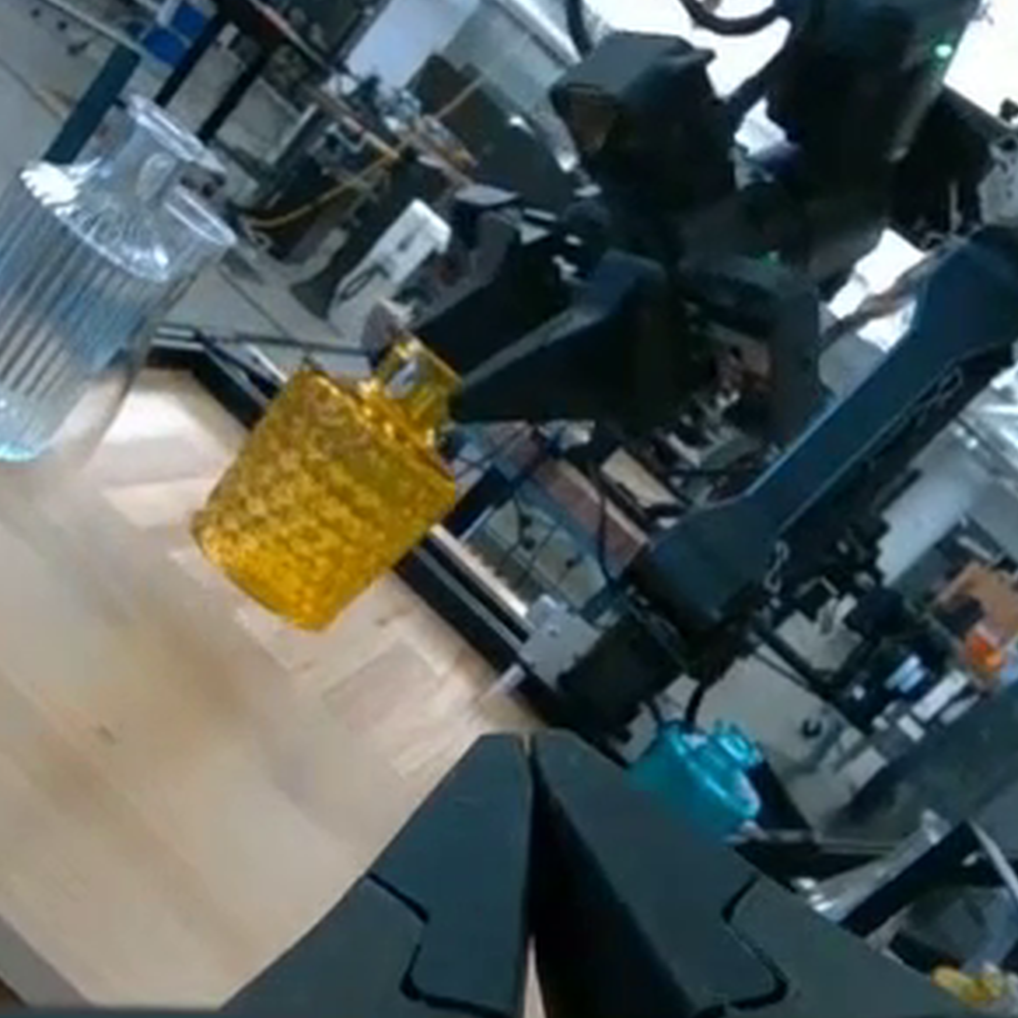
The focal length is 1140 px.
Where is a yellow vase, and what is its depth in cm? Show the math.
Pixel: (337, 488)
Endpoints: (234, 580), (447, 367)
Span in pixels = √((447 − 234)² + (580 − 367)²) = 301 px
Real span ≈ 10.6 cm
Depth = focal length × real span ÷ span in pixels = 1140 × 10.6 ÷ 301 = 40.1 cm
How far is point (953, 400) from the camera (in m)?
0.69
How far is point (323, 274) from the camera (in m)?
4.52
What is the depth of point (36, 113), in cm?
433.9
